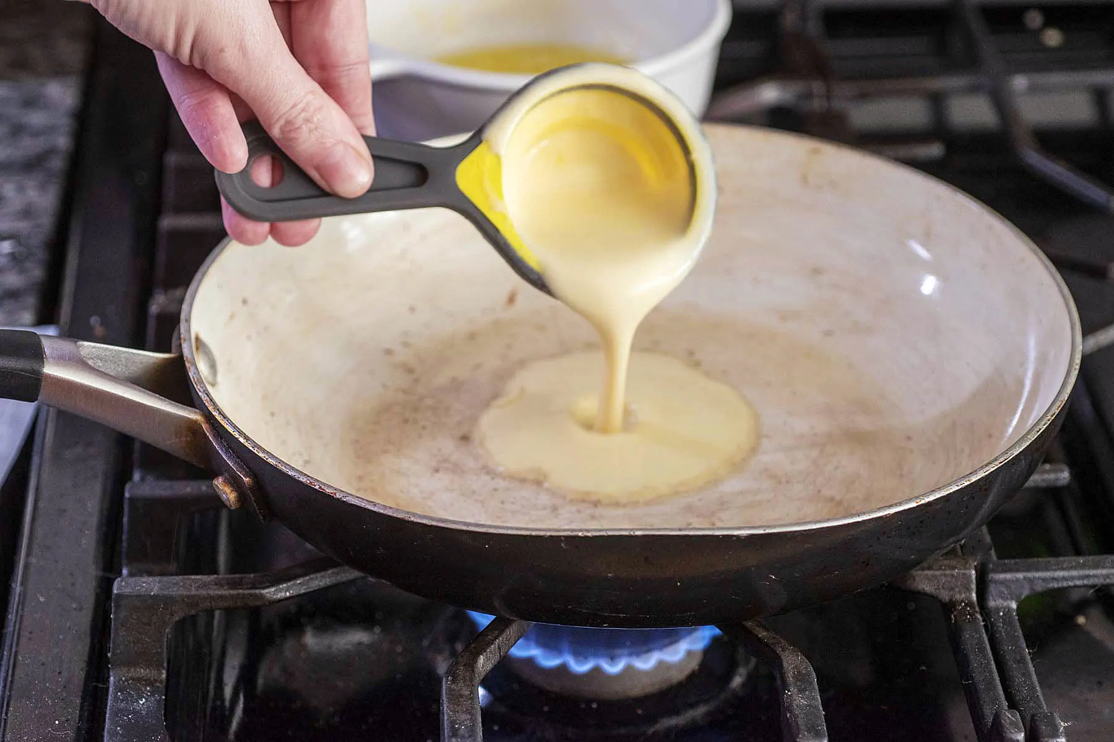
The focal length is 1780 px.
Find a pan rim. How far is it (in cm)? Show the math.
Pixel: (679, 532)
Edges: (211, 418), (1080, 358)
Apparent size = √((1080 - 211)² + (418 - 358)²) = 871 px
True size ≈ 27.0 cm
Distance = focal length · true size / apparent size = 1780 · 27.0 / 871 = 55.2 cm
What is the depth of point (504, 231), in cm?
65.5
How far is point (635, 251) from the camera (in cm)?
67.9
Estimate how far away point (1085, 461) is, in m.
0.672
